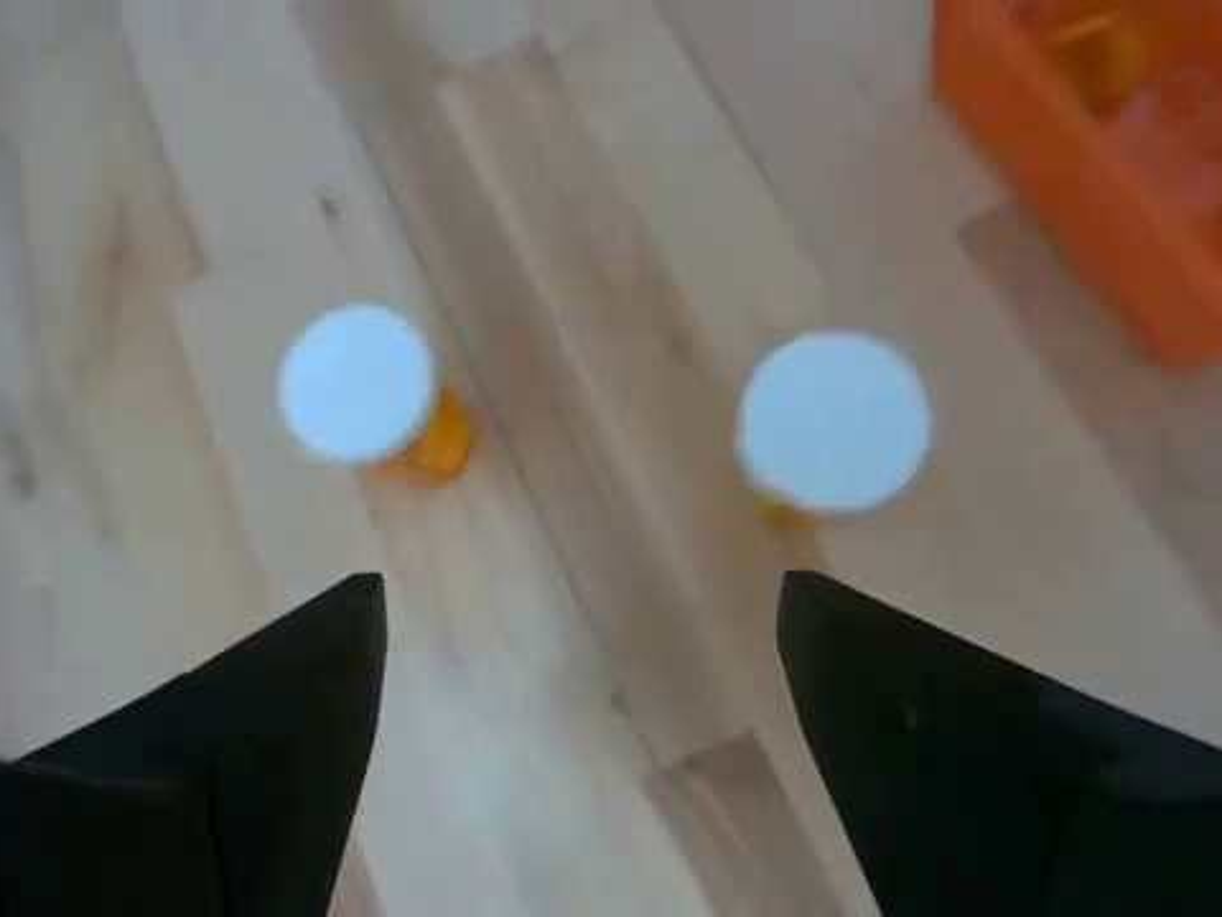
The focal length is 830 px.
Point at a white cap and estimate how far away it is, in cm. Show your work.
Pixel: (833, 434)
Edges: (739, 422), (930, 422)
Apparent size = 930 - 739 = 191 px
Physical size ≈ 4.5 cm
Depth = focal length · physical size / apparent size = 830 · 4.5 / 191 = 19.6 cm
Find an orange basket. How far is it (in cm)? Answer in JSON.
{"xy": [1078, 149], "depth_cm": 22.1}
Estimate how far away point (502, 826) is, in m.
0.259
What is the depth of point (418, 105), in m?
0.321
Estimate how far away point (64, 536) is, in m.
0.311
